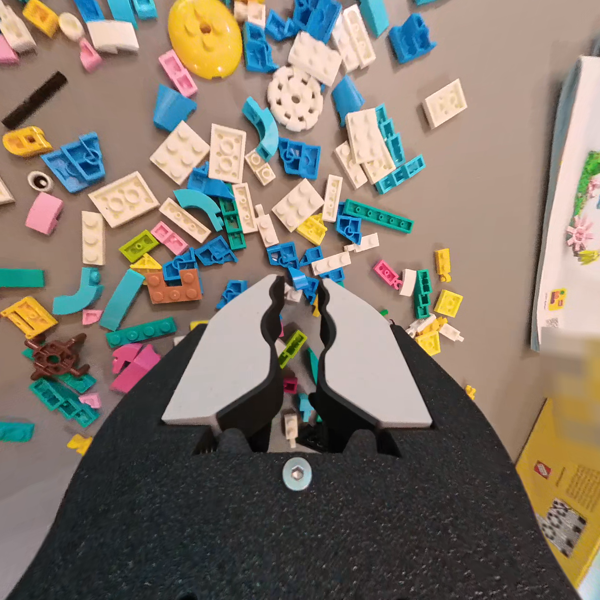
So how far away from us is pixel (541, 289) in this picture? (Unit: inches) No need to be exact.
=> Close to 8 in.
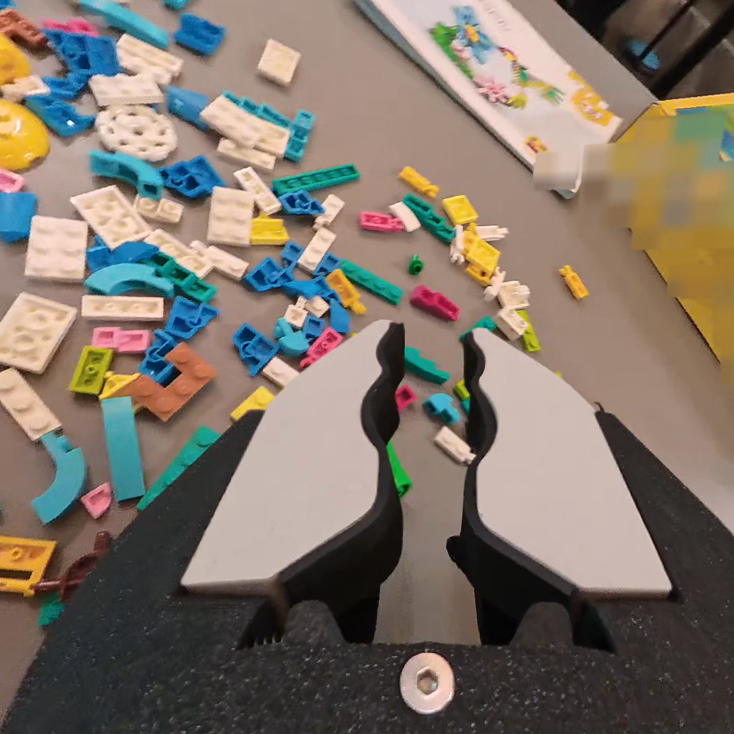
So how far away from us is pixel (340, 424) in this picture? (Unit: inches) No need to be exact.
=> Close to 4 in.
